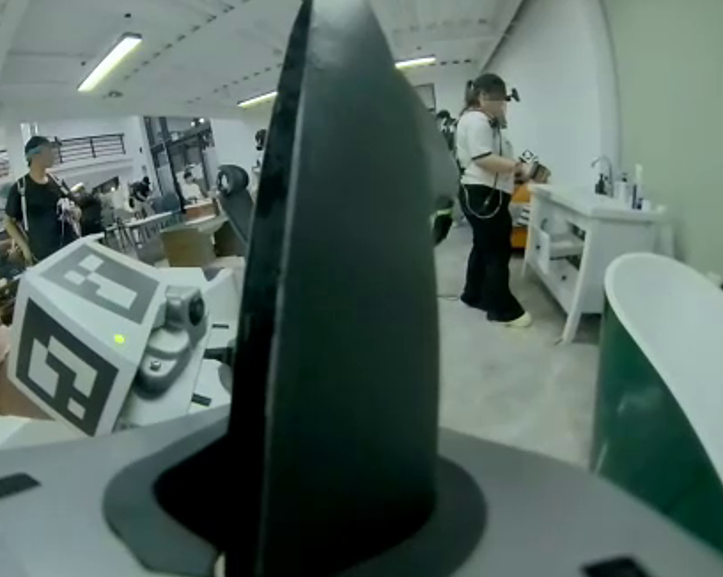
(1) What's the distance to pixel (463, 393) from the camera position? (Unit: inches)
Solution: The estimated depth of pixel (463, 393) from the camera is 49.4in.
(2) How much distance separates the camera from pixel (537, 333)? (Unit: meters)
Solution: From where the picture was taken, pixel (537, 333) is about 1.596m away.
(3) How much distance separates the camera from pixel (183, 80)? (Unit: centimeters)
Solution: In camera coordinates, pixel (183, 80) has a depth of 280.3cm.
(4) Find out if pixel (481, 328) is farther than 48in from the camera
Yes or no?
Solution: yes
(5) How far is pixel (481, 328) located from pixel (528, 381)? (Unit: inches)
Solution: The direct distance between pixel (481, 328) and pixel (528, 381) works out to 19.4in.
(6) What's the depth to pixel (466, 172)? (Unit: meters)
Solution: Pixel (466, 172) appears at a camera distance of 1.513m.
